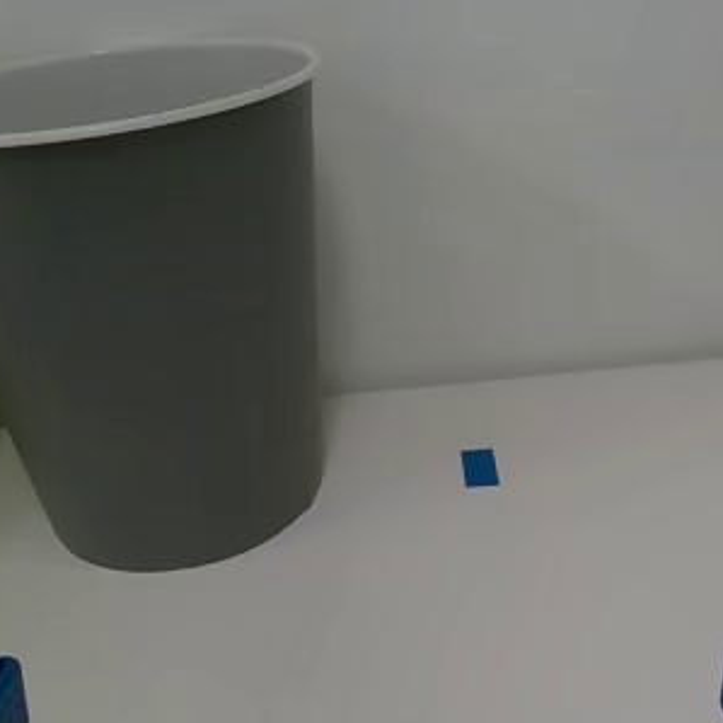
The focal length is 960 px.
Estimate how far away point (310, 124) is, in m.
0.46
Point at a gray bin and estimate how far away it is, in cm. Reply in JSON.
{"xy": [136, 315], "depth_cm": 42.5}
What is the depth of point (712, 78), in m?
0.52
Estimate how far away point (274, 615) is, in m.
0.46
